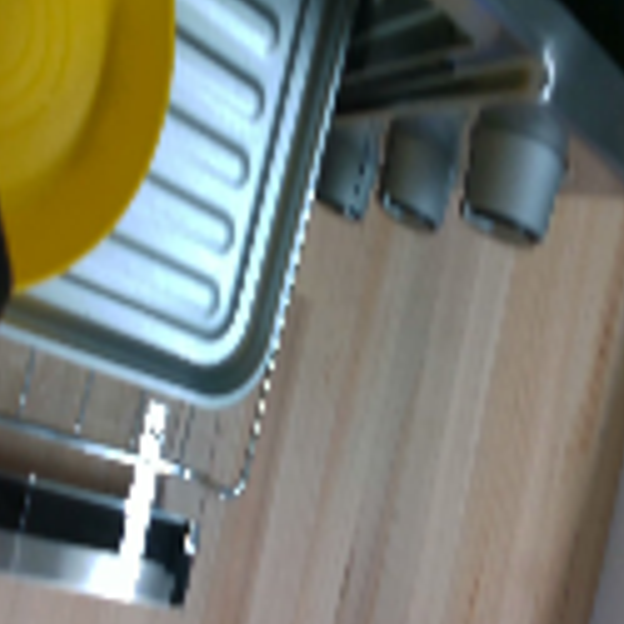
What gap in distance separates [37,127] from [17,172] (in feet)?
0.047

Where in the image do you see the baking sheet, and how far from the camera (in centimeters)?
(217, 207), 26.4 centimeters

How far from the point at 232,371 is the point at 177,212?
0.187 ft

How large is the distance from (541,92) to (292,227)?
0.115 metres

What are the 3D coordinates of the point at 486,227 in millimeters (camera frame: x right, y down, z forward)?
(66, -24, 233)

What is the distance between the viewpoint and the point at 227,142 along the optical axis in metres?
0.262

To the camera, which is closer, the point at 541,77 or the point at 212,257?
the point at 541,77

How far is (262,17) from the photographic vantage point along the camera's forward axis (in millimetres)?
263

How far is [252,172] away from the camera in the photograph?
0.880 ft

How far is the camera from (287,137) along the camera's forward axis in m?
0.271

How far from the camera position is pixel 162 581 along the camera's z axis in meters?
0.354

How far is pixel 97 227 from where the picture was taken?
20.1cm

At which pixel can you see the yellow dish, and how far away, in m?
(67, 122), 0.225 m

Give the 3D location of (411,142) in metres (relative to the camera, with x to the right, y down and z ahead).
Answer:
(0.043, -0.055, 0.267)

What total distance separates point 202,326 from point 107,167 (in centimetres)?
7.3

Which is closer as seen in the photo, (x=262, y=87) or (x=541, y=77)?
(x=541, y=77)

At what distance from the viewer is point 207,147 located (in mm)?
259

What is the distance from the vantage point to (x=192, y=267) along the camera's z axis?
0.262 meters
